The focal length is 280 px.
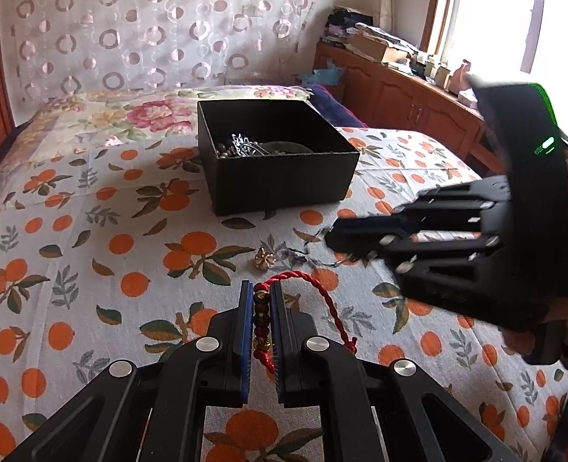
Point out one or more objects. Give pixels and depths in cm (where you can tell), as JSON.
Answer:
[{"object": "patterned curtain", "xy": [152, 14], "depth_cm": 130.1}, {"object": "orange-print cover", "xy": [102, 237], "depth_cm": 19.3}, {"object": "small gold charm", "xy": [262, 258], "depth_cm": 20.5}, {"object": "black open box", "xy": [275, 155]}, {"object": "wooden cabinet", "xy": [408, 100], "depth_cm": 139.9}]

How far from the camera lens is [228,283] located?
189 mm

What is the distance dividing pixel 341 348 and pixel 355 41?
2134 millimetres

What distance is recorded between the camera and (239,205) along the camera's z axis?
0.23m

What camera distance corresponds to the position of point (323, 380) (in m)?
0.07

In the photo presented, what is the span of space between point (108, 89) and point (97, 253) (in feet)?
6.61

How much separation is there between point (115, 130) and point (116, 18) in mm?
1199

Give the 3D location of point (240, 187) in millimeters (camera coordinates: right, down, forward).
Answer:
(-34, -34, 218)

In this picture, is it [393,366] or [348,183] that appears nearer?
[393,366]

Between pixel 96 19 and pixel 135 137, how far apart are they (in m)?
1.31

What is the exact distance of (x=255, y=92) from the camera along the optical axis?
1244 millimetres

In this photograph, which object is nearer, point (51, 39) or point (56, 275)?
point (56, 275)

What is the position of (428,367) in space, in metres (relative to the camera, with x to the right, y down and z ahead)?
(0.103, 0.096, 0.163)

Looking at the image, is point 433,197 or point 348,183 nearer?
point 433,197

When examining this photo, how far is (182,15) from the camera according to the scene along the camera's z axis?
4.612 feet

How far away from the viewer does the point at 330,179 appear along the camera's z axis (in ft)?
0.80

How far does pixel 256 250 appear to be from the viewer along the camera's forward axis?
0.21 meters

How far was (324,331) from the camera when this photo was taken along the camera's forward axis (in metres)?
0.17
